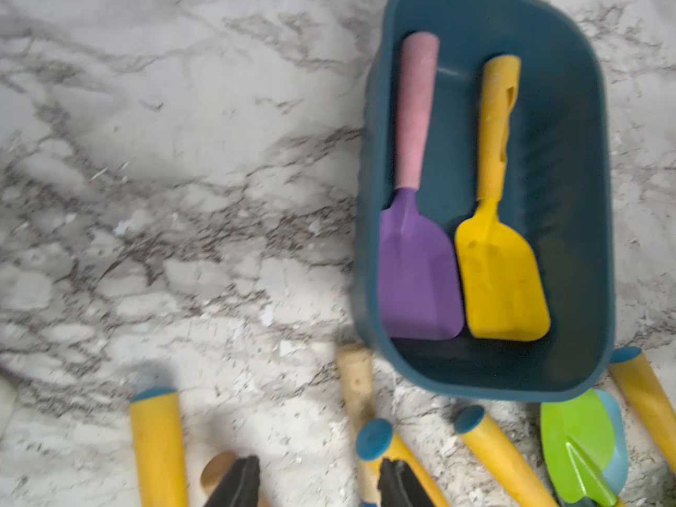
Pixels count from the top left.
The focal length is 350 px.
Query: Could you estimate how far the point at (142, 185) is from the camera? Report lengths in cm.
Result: Depth: 21.9 cm.
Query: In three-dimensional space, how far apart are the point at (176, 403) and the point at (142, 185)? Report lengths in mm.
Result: About 128 mm, straight-line.
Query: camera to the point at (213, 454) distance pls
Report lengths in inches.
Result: Close to 8.0 in.
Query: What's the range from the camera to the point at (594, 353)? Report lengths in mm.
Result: I'd say 221 mm.
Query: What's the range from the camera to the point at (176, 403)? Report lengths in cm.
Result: 18.6 cm from the camera.
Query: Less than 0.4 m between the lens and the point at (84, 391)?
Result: yes
